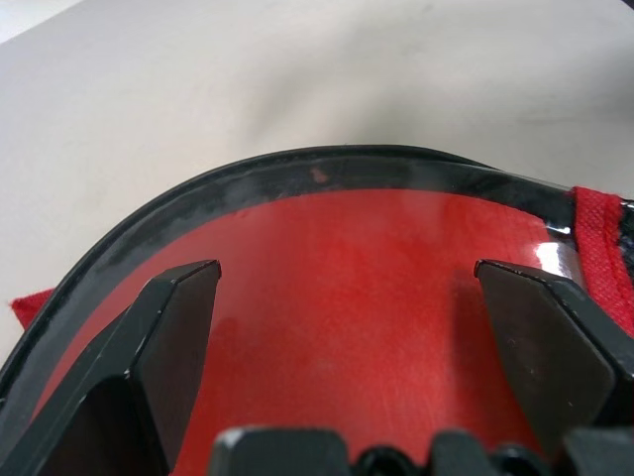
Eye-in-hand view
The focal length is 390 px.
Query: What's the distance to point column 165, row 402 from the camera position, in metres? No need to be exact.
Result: 0.07 m
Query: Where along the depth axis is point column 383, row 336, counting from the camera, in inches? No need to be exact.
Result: 4 in
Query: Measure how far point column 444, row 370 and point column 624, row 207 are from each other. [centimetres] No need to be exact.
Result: 7 cm
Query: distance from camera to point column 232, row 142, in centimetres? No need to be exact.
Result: 19 cm
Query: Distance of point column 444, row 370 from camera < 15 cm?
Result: Yes
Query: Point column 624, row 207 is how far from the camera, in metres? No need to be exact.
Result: 0.11 m
